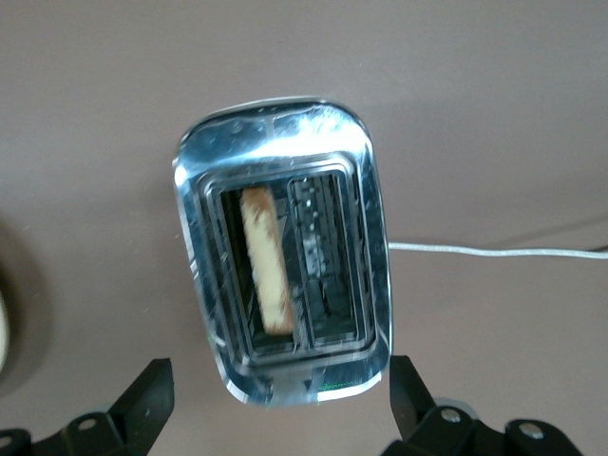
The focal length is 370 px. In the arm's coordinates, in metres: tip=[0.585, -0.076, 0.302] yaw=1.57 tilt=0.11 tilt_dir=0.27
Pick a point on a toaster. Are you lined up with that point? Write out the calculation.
Toaster: pixel (284, 251)
Where the gripper would land: (285, 272)
Offset right in the picture ~ 0.000 m
Offset up in the picture ~ 0.015 m
Picture right, in the arm's axes = (cos(yaw), sin(yaw)) = (cos(1.57), sin(1.57)) = (0.001, 1.000)
Picture up, in the arm's axes = (-sin(yaw), cos(yaw)) = (-1.000, 0.001)
Move = offset right * picture right + offset up * picture up = 0.000 * (0.001, 1.000) + 0.015 * (-1.000, 0.001) = (-0.015, 0.000) m
Goal = tip + move = (0.585, -0.076) + (-0.015, 0.000) = (0.570, -0.076) m
Length of the move = sqrt((-0.015)**2 + 0.000**2) = 0.015 m
Lined up (within 0.02 m)? 0.015 < 0.02, so yes
